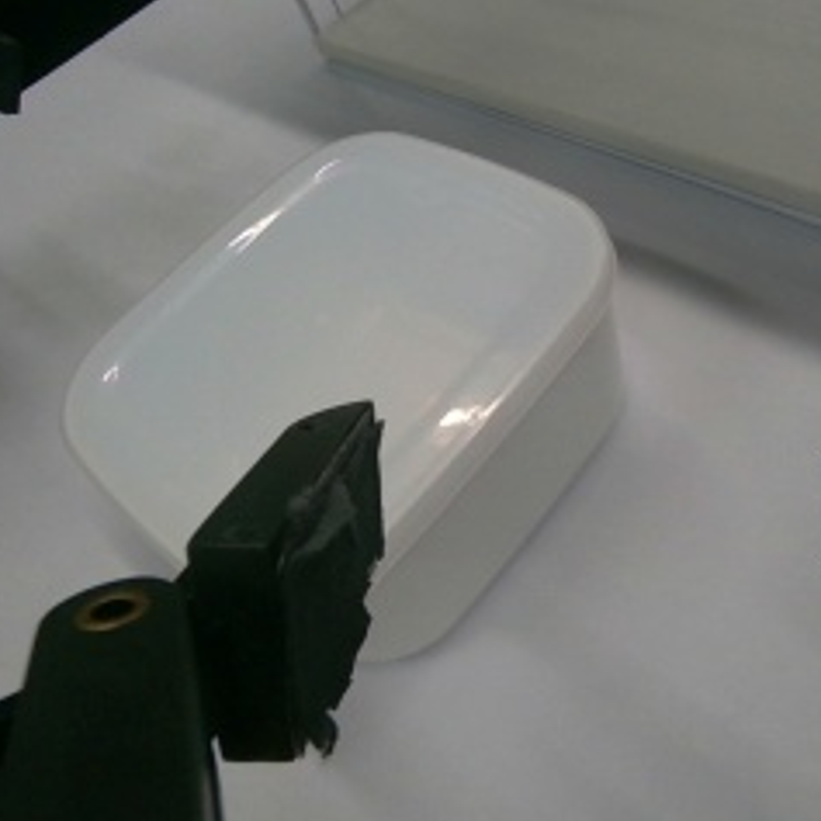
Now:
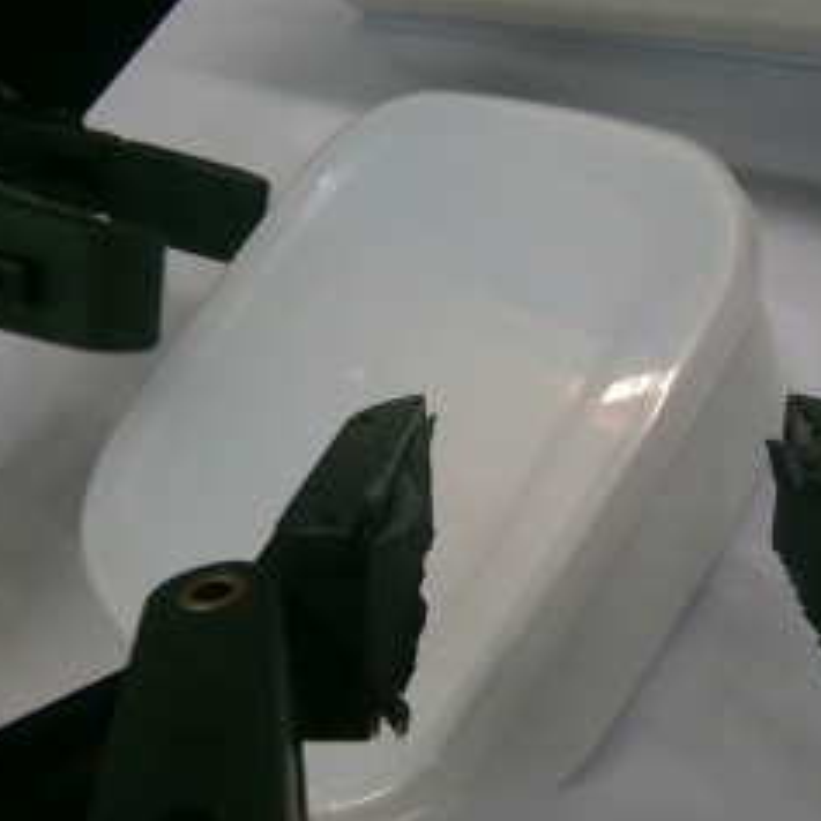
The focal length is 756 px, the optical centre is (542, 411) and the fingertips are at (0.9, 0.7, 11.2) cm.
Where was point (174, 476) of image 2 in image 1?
[151, 383]
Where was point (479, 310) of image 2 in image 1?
[403, 304]
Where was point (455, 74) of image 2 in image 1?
[404, 123]
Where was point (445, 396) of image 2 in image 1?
[366, 364]
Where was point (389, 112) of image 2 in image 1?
[356, 143]
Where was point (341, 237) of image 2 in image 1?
[304, 233]
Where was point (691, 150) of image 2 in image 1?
[579, 207]
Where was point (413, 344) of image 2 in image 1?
[349, 320]
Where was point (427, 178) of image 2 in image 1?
[381, 199]
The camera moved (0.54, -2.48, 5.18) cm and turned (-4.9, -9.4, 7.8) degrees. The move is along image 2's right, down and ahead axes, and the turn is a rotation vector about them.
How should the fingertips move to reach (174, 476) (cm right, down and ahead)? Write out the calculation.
Match in image 1: (151, 383)
Lens distortion: small
Without the rotation = (151, 383) rotated by (4.9, 9.4, -7.8) degrees = (291, 364)
Disparity in x = 291 - 174 = 117 px
Pixels from centre = 291 - 542 = -251 px
Depth = (focal length * move right - pixels from centre * move ahead) / disparity = (756 * 0.54 - (-251) * 5.18) / 117 = (408.24 - (-1300.18)) / 117 = 1708.42 / 117 = 14.6 cm
Right of the camera = (x - centre x) * depth / focal length = (174 - 542) * 14.6 / 756 = -7.1 cm
Down from the camera = (y - centre y) * depth / focal length = (476 - 411) * 14.6 / 756 = 1.3 cm
From the fingertips = (right, down, depth) - fingertips = (-7.1, 1.3, 14.6) - (0.9, 0.7, 11.2) = (-8.0, 0.6, 3.4) cm
Between the fingers? no
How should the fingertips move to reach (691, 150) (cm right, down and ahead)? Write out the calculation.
Match in image 1: (579, 207)
Lens distortion: small
Without the rotation = (579, 207) rotated by (4.9, 9.4, -7.8) degrees = (674, 119)
Disparity in y = 119 - 150 = -31 px
Pixels from centre = 119 - 411 = -292 px
Depth = (focal length * move down - pixels from centre * move ahead) / disparity = (756 * (-2.48) - (-292) * 5.18) / (-31) = (-1874.88 - (-1512.56)) / (-31) = -362.32 / (-31) = 11.7 cm
Right of the camera = (x - centre x) * depth / focal length = (691 - 542) * 11.7 / 756 = 2.3 cm
Down from the camera = (y - centre y) * depth / focal length = (150 - 411) * 11.7 / 756 = -4.0 cm
From the fingertips = (right, down, depth) - fingertips = (2.3, -4.0, 11.7) - (0.9, 0.7, 11.2) = (1.4, -4.7, 0.5) cm
Between the fingers? no
